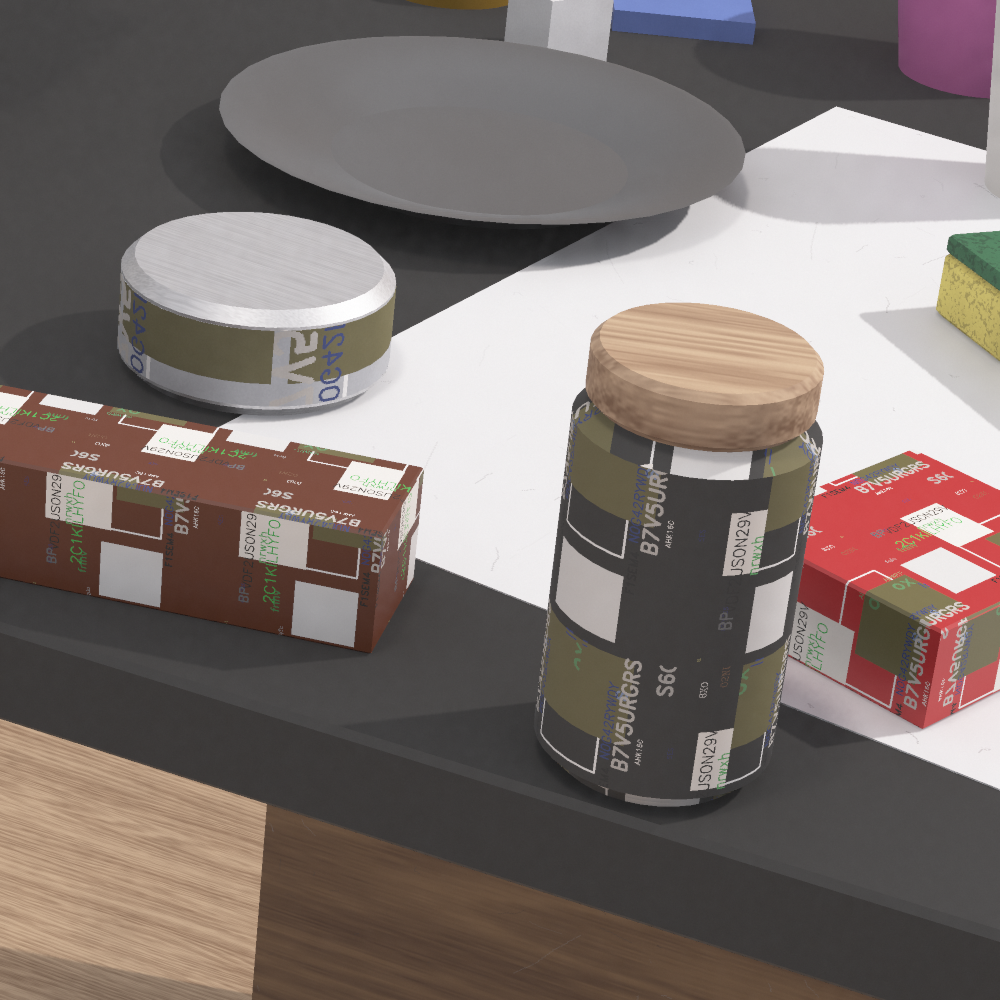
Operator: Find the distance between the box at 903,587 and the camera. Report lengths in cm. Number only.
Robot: 80.4
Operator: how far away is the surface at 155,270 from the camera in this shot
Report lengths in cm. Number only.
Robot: 92.9
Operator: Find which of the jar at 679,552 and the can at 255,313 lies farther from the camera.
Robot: can
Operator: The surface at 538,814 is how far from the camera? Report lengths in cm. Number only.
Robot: 75.7
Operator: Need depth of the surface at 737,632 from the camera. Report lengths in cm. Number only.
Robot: 72.8
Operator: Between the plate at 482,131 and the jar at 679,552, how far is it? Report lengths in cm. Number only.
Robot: 46.9
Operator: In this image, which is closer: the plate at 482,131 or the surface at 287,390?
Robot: surface at 287,390
